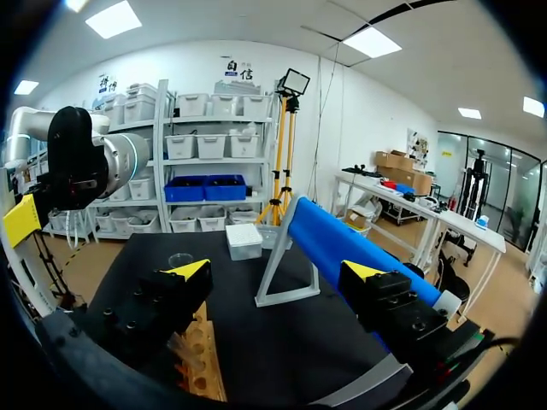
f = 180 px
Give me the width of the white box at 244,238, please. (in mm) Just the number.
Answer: 106
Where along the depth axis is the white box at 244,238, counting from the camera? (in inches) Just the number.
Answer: 21.7
